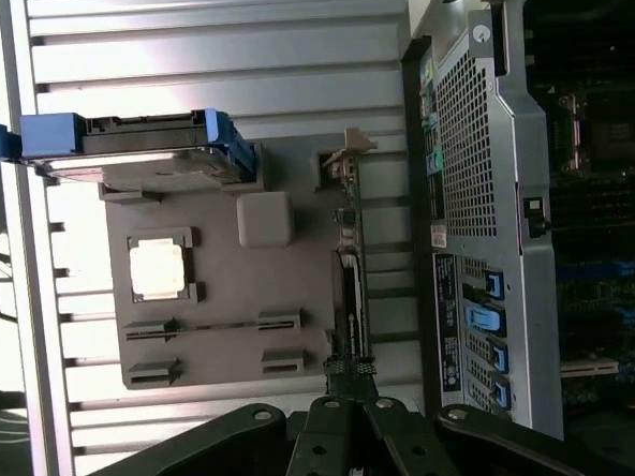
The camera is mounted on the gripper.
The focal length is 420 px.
| greater camera distance (the spot at pixel (513,376), the spot at pixel (80,454)) | spot at pixel (80,454) |
| nearer item, the spot at pixel (203,32) vs the spot at pixel (437,4) | spot at pixel (437,4) |
| the spot at pixel (75,163) camera depth (centimeters) | 22 |
| the spot at pixel (360,44) distance to camera (centimeters) | 37 |
| est. distance the spot at pixel (437,4) to the spot at pixel (80,454) (centimeters) | 46 |
| dist the spot at pixel (203,32) to the spot at pixel (513,376) (centimeters) | 36 |
| the spot at pixel (407,201) camera distance (centimeters) | 37 |
